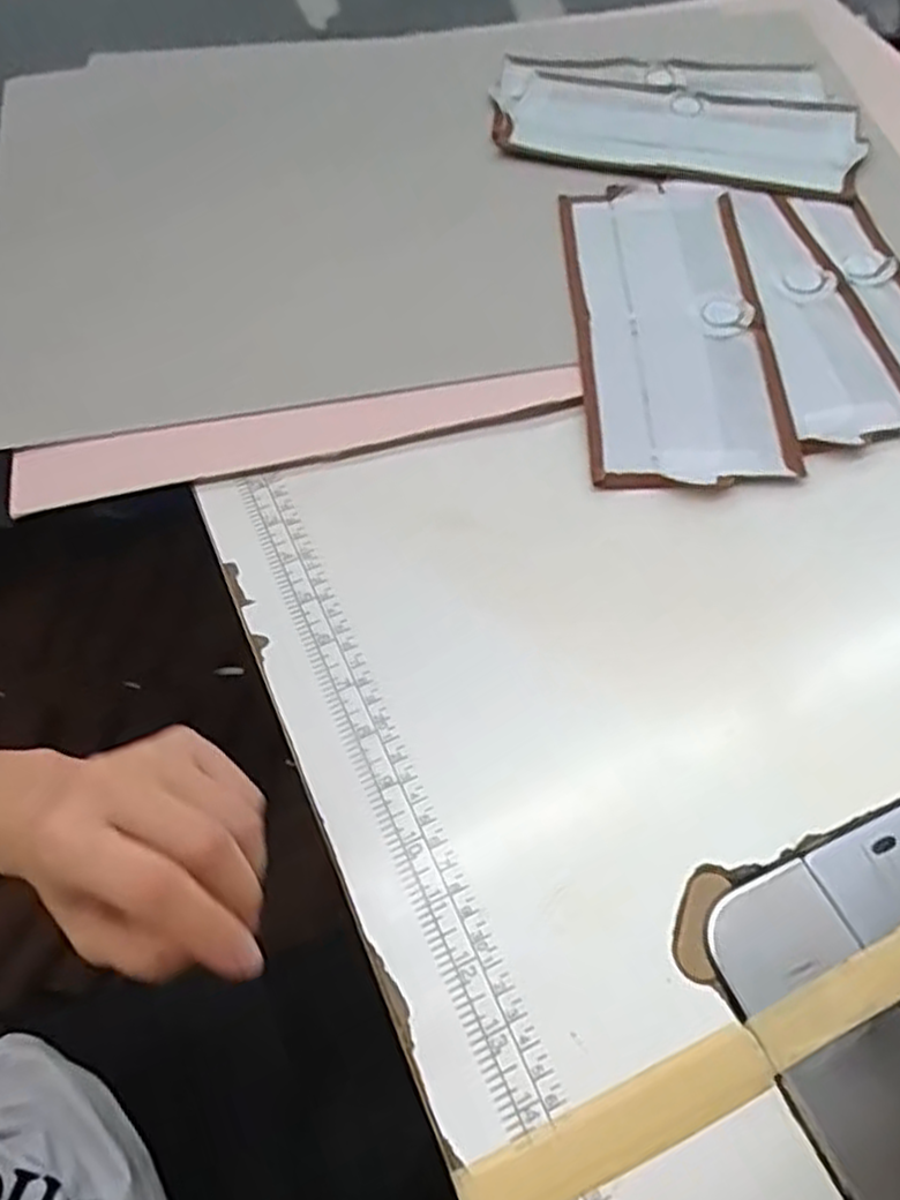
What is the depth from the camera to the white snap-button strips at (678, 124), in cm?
57.6
